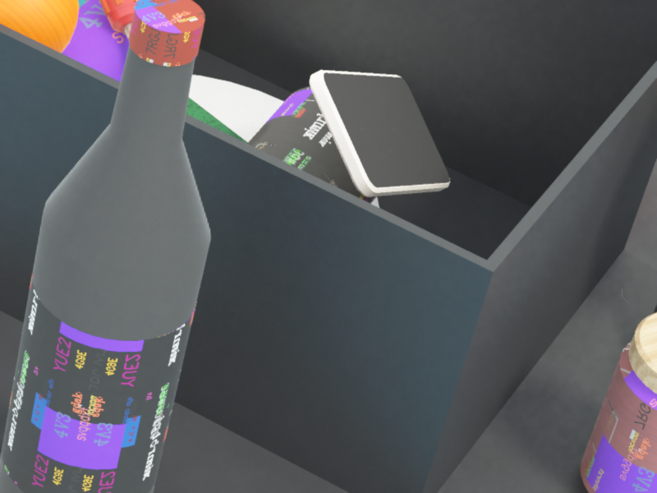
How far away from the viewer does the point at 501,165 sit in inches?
58.98

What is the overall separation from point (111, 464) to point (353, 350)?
0.147 metres

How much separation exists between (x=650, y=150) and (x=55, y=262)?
1.480 feet

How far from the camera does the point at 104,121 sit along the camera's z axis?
123.1cm

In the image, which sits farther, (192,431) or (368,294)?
(192,431)

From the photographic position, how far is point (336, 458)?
126.8cm

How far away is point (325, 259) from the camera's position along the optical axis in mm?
1208

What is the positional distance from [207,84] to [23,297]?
0.791ft

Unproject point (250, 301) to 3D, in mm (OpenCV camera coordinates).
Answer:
(-39, 28, 1244)

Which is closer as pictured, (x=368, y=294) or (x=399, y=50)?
(x=368, y=294)

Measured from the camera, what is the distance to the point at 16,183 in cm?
128.0

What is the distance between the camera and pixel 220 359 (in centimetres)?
127.3

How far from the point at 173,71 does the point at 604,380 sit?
0.440 metres

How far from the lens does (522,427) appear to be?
134.5 centimetres

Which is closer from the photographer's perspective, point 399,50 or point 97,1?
point 97,1

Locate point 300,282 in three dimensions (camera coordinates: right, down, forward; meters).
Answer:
(-0.014, 0.018, 1.222)

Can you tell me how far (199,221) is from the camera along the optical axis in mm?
1097

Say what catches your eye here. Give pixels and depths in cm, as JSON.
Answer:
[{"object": "bottle", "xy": [114, 283], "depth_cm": 108.1}]
